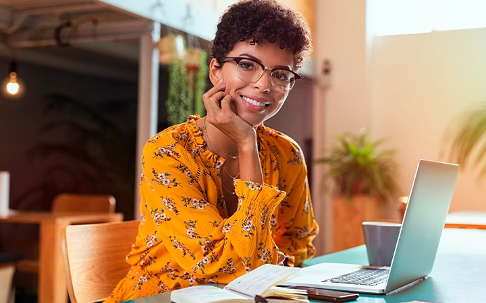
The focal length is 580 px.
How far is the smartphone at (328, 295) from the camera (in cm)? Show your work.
Opposite edges: (289, 288), (358, 297)
Actual size across the view ≈ 12.8 cm
Size in pixels = √((358 - 289)² + (297 - 288)²) = 70 px
Distance = focal length × actual size / size in pixels = 580 × 12.8 / 70 = 106.1 cm
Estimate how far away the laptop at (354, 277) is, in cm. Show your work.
Opposite edges: (316, 288), (456, 165)
Actual size across the view ≈ 38.4 cm
Size in pixels = √((456 - 316)² + (288 - 165)²) = 186 px
Distance = focal length × actual size / size in pixels = 580 × 38.4 / 186 = 119.7 cm
